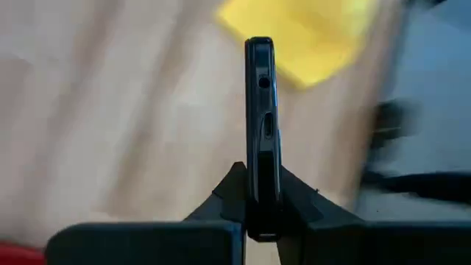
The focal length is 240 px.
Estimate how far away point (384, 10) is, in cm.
36.5
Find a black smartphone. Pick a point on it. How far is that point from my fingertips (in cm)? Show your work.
Where the fingertips would meet: at (259, 176), depth: about 11.0 cm
Black smartphone: at (262, 117), depth: about 8.0 cm
Ahead = object depth - fingertip depth = 8.0 - 11.0 = -3.0 cm
Right of the fingertips: about -0.2 cm
Down from the fingertips: about -2.5 cm
Straight-line distance = sqrt(ahead^2 + right^2 + down^2) = sqrt((-3.0)^2 + (-0.2)^2 + (-2.5)^2) = 3.9 cm
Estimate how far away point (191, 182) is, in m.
0.32
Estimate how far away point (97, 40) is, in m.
0.30
